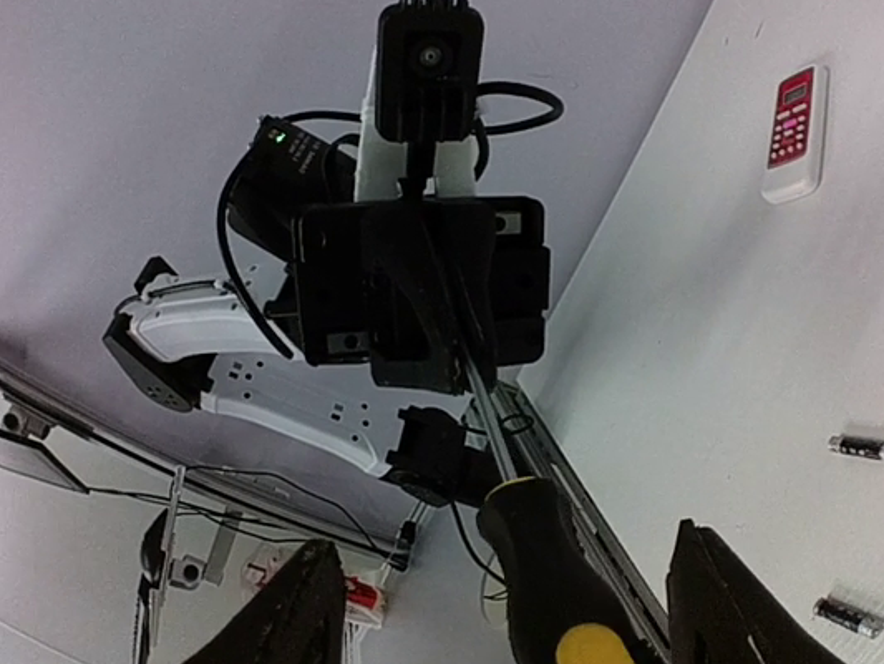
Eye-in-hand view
Right now, the handle at 543,561 is 2 centimeters from the gripper tips.
